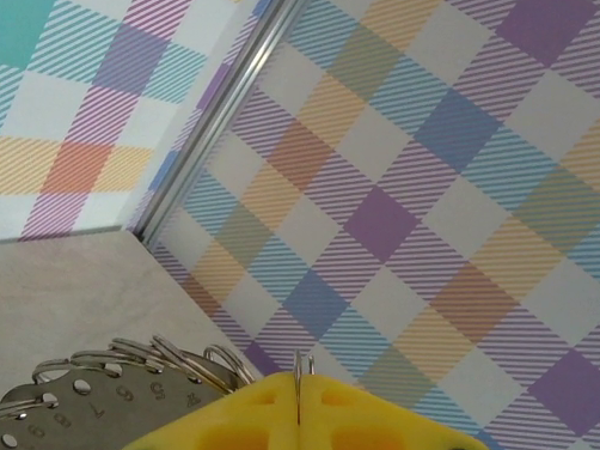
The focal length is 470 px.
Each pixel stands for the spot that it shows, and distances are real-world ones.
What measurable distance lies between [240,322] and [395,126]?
17.05 inches

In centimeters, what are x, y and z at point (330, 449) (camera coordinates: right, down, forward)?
(0.4, 3.1, 6.5)

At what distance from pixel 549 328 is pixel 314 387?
2.165 feet

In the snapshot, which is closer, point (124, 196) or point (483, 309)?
point (483, 309)

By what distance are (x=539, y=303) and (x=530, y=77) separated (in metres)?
0.305

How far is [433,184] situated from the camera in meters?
0.687

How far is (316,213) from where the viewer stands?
77.0cm

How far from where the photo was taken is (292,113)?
30.39 inches

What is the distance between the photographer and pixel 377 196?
725 mm

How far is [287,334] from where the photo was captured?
2.658ft

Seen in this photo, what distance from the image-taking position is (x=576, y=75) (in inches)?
23.58

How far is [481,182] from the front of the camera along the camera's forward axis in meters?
0.660

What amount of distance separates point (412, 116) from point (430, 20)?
0.136 metres

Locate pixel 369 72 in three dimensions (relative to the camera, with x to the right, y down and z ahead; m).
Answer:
(0.106, -0.231, 0.712)

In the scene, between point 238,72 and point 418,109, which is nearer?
point 418,109

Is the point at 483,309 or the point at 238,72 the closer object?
the point at 483,309

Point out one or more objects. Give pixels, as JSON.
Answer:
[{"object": "keyring", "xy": [300, 363]}]

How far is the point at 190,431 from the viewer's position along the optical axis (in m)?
0.069
